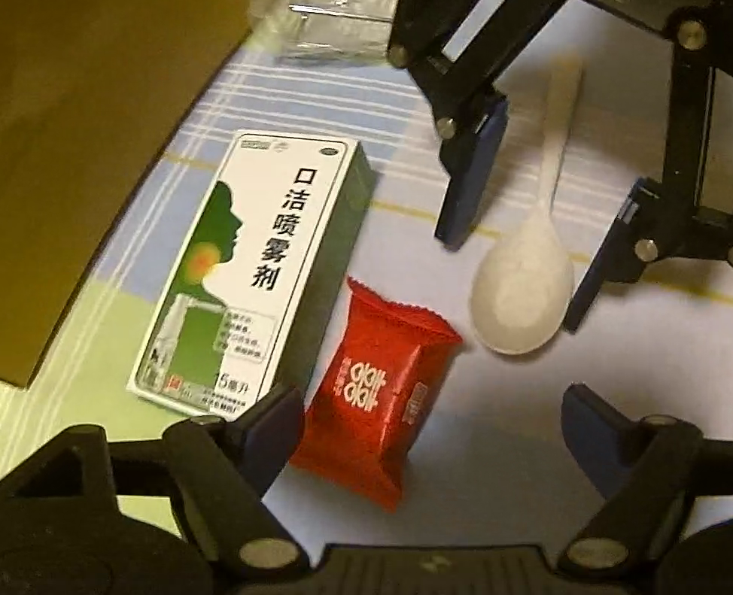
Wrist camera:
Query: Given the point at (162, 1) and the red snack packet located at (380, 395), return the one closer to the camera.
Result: I'd say the red snack packet located at (380, 395).
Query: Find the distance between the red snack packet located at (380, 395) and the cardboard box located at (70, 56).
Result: approx 16.9 cm
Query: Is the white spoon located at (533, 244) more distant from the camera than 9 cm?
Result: yes
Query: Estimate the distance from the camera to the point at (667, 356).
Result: Its depth is about 17.5 cm.
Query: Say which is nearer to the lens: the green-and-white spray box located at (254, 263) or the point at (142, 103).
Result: Closer: the green-and-white spray box located at (254, 263)
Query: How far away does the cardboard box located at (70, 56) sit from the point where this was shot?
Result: Approximately 17.9 cm.
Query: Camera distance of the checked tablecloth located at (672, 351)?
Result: 17.5 cm, roughly.
